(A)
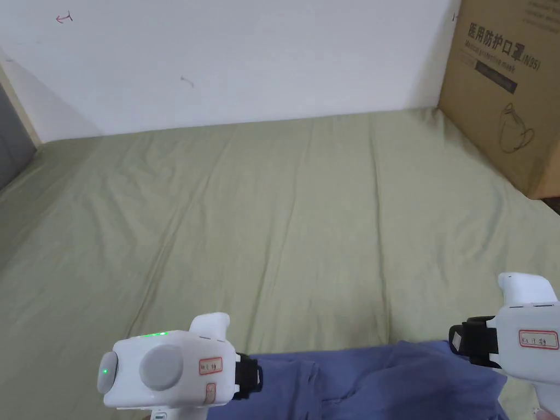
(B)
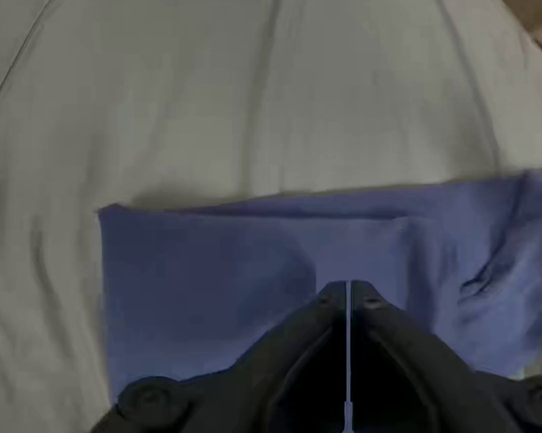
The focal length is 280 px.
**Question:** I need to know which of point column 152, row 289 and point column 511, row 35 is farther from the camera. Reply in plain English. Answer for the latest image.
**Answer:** It would be point column 511, row 35.

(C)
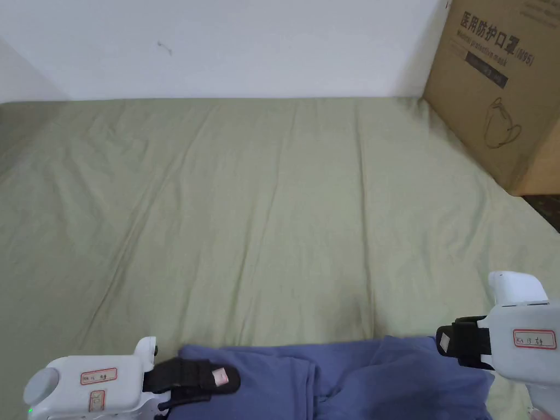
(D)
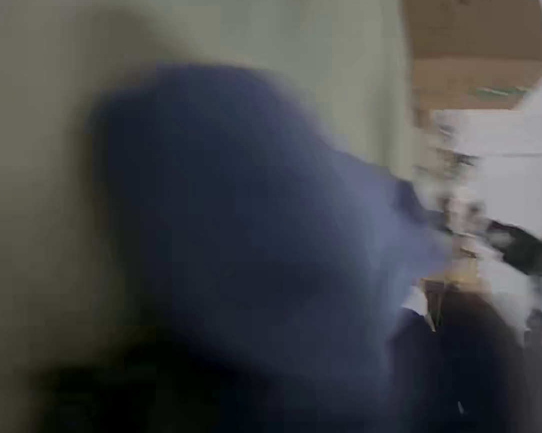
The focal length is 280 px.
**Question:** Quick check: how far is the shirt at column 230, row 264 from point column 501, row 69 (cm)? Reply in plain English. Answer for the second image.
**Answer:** Straight line: 44.1 cm.

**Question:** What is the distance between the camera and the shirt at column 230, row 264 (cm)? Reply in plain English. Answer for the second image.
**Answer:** The depth is 15.1 cm.

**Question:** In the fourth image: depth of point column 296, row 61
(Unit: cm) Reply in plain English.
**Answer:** That's 12.4 cm.

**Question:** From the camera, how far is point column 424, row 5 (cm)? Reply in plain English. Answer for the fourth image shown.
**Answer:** 61.5 cm or so.

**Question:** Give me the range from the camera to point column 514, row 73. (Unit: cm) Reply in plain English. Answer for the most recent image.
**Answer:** 56.5 cm, roughly.

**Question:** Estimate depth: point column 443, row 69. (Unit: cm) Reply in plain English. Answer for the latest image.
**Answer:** It's 67.1 cm away.

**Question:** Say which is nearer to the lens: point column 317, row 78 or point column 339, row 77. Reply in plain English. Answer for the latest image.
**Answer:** Should be point column 317, row 78.

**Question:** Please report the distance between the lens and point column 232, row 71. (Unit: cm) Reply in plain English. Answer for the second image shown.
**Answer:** Looks like 19.0 cm.

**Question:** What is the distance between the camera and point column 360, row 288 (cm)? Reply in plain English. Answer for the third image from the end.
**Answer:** It's about 9.5 cm away.

